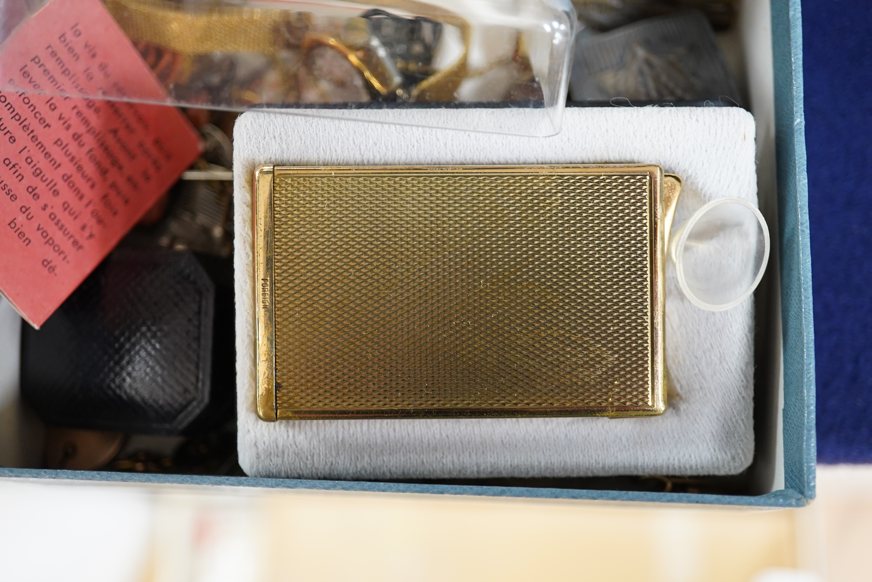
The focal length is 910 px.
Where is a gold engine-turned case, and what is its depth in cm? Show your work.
Pixel: (462, 290)
Edge pixels: (256, 293), (661, 286)
Size in the image = √((661 − 256)² + (293 − 286)²) = 405 px
Physical size ≈ 7.8 cm
Distance = focal length × physical size ÷ size in the image = 910 × 7.8 ÷ 405 = 17.5 cm
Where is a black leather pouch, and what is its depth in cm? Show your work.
Pixel: (127, 348)
Edge pixels: (38, 414), (211, 282)
Size in the image = √((211 − 38)² + (414 − 282)²) = 218 px
Physical size ≈ 4.6 cm
Distance = focal length × physical size ÷ size in the image = 910 × 4.6 ÷ 218 = 19.2 cm
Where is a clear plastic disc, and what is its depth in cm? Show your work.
Pixel: (720, 253)
Edge pixels: (701, 307), (740, 198)
Size in the image = √((740 − 701)² + (307 − 198)²) = 116 px
Physical size ≈ 2.2 cm
Distance = focal length × physical size ÷ size in the image = 910 × 2.2 ÷ 116 = 17.3 cm
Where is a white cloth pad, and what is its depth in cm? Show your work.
Pixel: (521, 443)
Edge pixels: (238, 299), (752, 312)
Size in the image = √((752 − 238)² + (312 − 299)²) = 514 px
Physical size ≈ 10.2 cm
Distance = focal length × physical size ÷ size in the image = 910 × 10.2 ÷ 514 = 18.1 cm
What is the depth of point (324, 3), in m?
0.165
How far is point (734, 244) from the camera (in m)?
0.176
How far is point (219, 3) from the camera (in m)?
0.167
